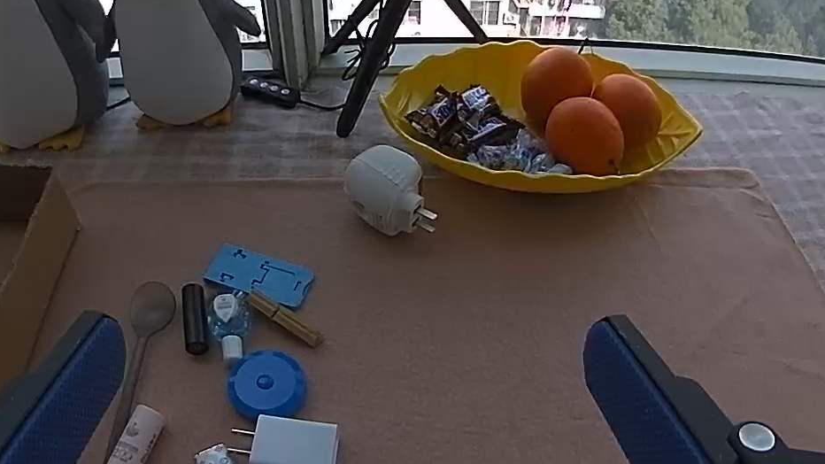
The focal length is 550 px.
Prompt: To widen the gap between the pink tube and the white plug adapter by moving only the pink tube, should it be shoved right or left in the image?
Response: left

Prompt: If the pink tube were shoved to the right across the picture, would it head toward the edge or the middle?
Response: the middle

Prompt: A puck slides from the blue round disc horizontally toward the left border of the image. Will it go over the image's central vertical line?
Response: no

